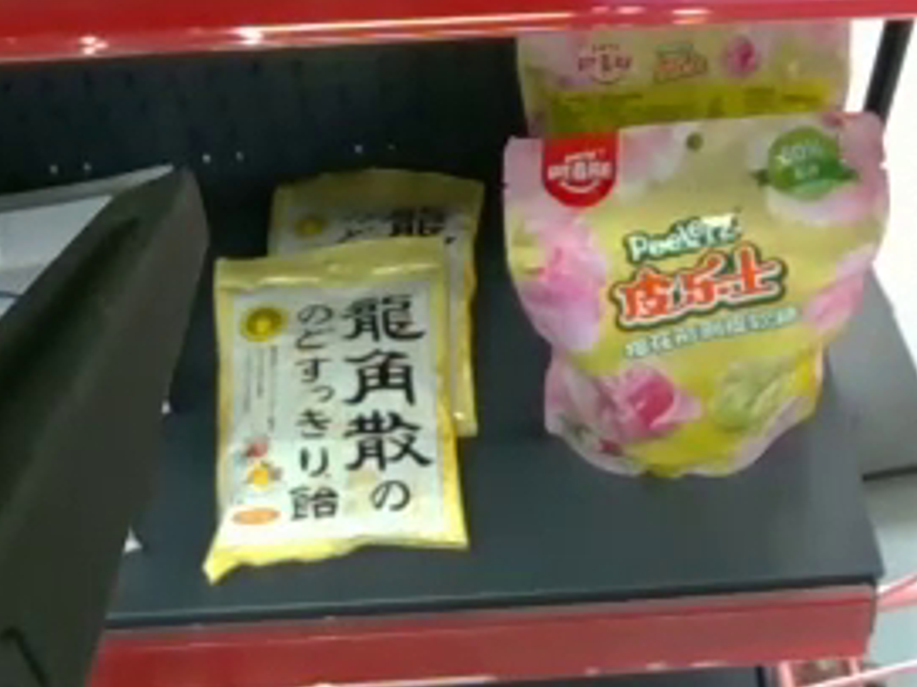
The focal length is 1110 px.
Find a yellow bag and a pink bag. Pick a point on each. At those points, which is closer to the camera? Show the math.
Yellow bag: at (343, 414), depth ≈ 58.4 cm
Pink bag: at (691, 299), depth ≈ 50.7 cm
Depths: 50.7 < 58.4
Closer to the camera: pink bag
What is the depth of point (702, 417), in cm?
55.0
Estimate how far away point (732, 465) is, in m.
0.586
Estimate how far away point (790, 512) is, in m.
0.571
